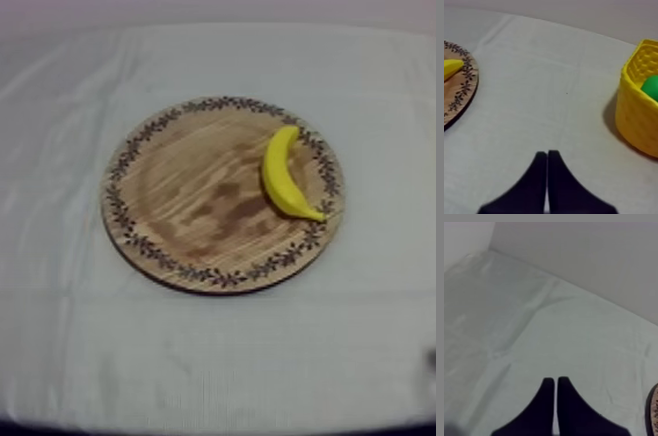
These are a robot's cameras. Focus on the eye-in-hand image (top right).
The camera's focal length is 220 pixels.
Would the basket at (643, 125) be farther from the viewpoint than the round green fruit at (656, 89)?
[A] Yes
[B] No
[B] No
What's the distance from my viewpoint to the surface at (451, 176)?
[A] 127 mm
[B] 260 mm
[B] 260 mm
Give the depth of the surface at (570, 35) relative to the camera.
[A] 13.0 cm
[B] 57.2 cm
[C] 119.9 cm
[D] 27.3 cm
[B] 57.2 cm
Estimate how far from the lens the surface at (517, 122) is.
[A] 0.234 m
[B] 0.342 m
[B] 0.342 m
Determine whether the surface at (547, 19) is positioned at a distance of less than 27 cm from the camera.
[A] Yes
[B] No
[B] No
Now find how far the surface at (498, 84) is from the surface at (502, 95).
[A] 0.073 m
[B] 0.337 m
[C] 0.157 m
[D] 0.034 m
[D] 0.034 m
